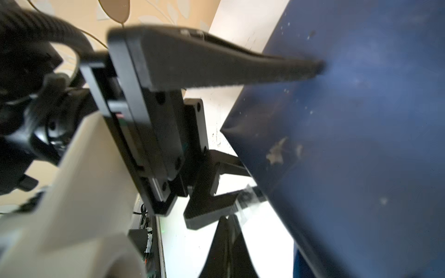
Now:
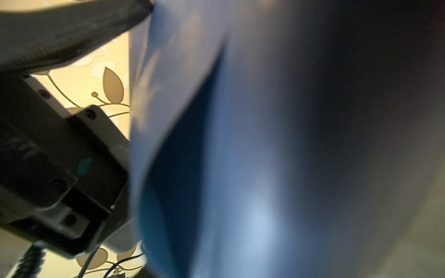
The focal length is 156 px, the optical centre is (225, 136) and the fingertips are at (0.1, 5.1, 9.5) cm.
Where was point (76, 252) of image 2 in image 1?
[157, 212]
